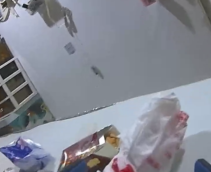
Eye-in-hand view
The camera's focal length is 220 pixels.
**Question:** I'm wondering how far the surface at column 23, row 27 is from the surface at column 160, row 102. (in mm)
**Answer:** 1240 millimeters

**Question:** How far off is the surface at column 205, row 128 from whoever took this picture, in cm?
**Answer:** 20.5 centimeters

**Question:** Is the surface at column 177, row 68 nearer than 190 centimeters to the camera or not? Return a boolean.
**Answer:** true

